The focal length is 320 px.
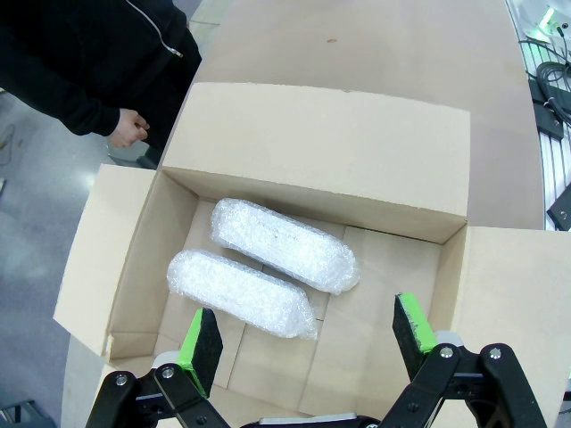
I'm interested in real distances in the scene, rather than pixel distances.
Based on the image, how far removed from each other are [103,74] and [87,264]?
1.392 feet

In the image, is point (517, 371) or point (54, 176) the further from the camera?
point (54, 176)

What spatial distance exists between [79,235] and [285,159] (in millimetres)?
292

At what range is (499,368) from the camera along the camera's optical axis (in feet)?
0.25

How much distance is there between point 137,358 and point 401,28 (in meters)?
0.67

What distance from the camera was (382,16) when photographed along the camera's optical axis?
1.634 feet

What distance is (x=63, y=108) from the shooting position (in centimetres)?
51.8

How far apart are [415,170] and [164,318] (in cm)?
37.3

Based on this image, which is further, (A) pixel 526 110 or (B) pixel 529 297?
(A) pixel 526 110

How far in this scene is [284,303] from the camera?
31.6 centimetres

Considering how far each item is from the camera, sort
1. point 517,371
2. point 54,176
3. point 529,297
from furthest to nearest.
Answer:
1. point 54,176
2. point 529,297
3. point 517,371

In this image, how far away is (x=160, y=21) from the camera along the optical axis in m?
0.58

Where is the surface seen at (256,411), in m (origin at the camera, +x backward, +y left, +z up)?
(-0.336, 0.034, -0.231)

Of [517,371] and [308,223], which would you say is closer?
[517,371]

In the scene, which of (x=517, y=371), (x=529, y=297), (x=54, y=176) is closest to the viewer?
(x=517, y=371)

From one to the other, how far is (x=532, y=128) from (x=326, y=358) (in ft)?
1.49

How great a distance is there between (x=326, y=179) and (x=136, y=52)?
52.9cm

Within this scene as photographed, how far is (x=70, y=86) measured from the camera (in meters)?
0.51

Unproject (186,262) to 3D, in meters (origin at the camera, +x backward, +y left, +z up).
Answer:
(-0.346, 0.110, -0.050)

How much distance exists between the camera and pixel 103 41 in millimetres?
505

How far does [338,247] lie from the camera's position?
31.7 cm

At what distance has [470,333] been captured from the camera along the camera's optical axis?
246 millimetres

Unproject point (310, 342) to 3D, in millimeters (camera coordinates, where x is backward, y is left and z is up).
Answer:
(-369, -31, -151)
